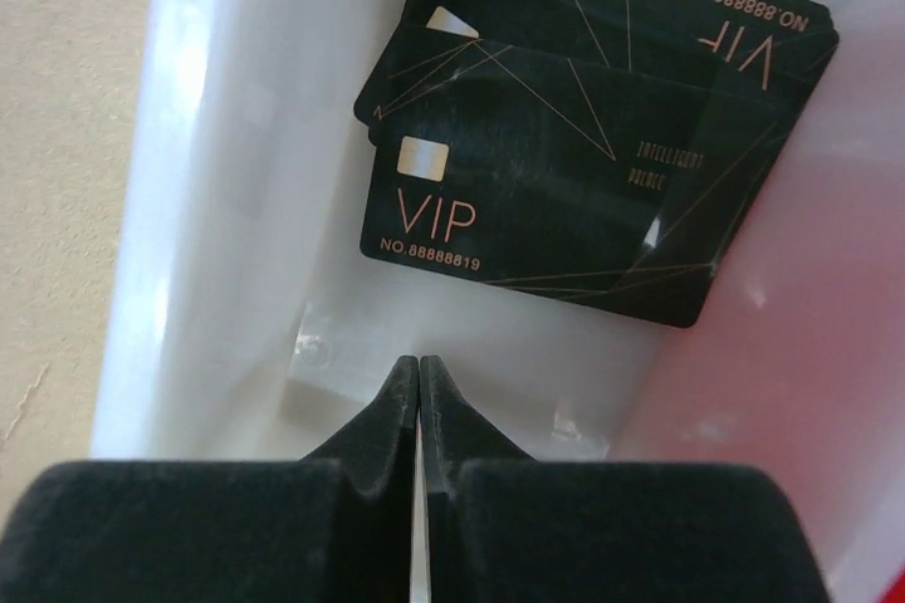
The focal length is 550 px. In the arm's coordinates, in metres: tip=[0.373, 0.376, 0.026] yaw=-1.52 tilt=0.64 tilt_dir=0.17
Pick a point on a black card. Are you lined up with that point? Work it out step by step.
Black card: at (568, 170)
Where the gripper would land, going straight down: (421, 357)
Offset right in the image ≈ 0.036 m
Offset up in the image ≈ 0.052 m
Image right, in the arm's axes = (cos(yaw), sin(yaw)) = (cos(-1.52), sin(-1.52)) = (0.051, -0.999)
Image up, in the arm's axes = (-sin(yaw), cos(yaw)) = (0.999, 0.051)
Move = offset right × image right + offset up × image up = 0.036 × (0.051, -0.999) + 0.052 × (0.999, 0.051) = (0.054, -0.033) m
Goal = tip + move = (0.373, 0.376) + (0.054, -0.033) = (0.427, 0.343) m
Length of the move = √(0.054² + (-0.033)²) = 0.063 m
Lined up (within 0.02 m)? 0.063 ≥ 0.02, so no
